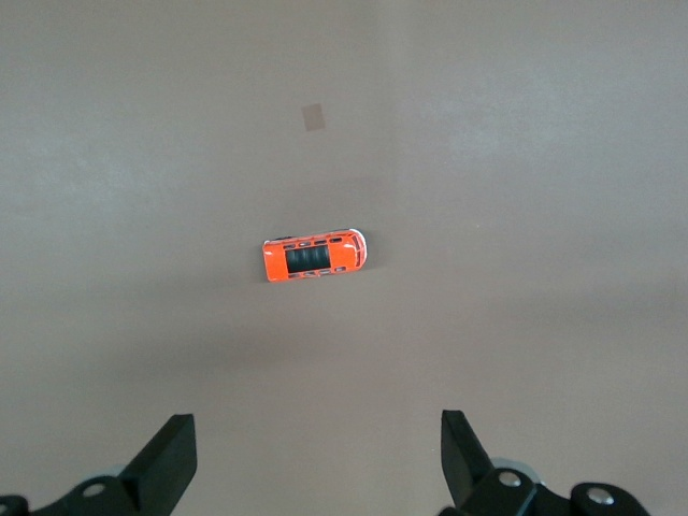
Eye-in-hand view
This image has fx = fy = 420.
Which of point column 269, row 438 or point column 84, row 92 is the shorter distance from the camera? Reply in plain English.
I'd say point column 84, row 92.
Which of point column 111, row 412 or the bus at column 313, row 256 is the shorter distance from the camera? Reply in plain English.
I'd say the bus at column 313, row 256.
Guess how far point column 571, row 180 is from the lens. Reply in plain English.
Roughly 51.2 centimeters.
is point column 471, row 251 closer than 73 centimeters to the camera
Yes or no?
Yes.
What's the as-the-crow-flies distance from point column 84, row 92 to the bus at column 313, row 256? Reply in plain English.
approx 34.0 centimeters
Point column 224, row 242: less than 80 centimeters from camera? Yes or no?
Yes.
